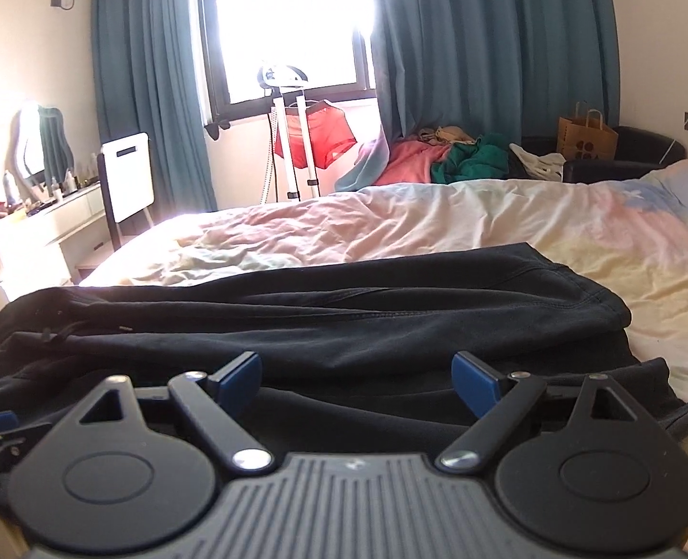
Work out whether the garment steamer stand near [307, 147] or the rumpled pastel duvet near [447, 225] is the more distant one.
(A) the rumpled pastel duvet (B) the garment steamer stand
B
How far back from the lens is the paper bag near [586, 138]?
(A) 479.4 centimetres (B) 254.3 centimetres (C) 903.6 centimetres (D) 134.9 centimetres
D
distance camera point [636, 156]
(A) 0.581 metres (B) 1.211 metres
B
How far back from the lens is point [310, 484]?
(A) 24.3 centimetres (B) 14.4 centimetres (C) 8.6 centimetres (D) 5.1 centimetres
D
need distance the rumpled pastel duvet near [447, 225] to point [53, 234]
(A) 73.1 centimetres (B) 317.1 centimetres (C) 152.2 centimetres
C
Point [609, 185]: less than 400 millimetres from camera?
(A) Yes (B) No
B
